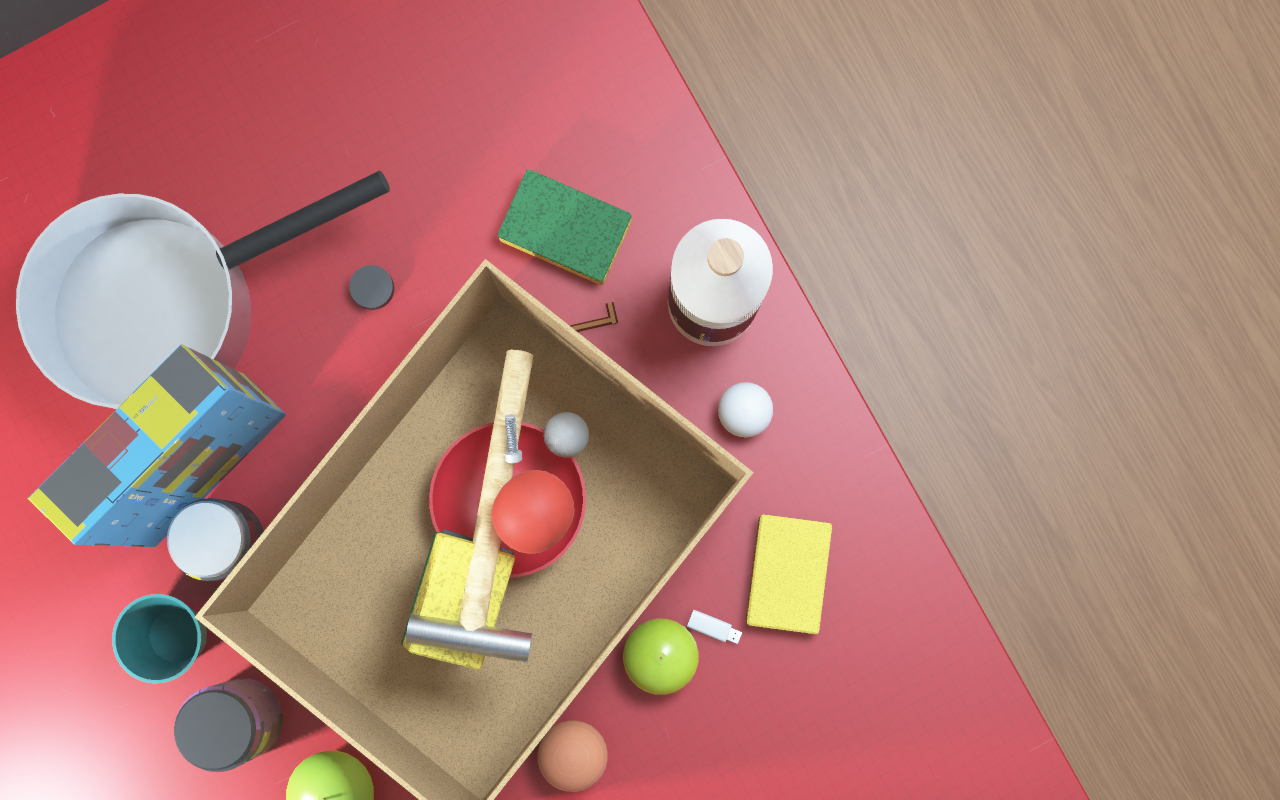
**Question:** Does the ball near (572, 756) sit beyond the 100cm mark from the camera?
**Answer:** Yep.

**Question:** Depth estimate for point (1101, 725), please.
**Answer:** About 279cm.

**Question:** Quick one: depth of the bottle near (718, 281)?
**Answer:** About 180cm.

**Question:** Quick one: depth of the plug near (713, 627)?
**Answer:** About 205cm.

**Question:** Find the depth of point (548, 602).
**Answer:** About 205cm.

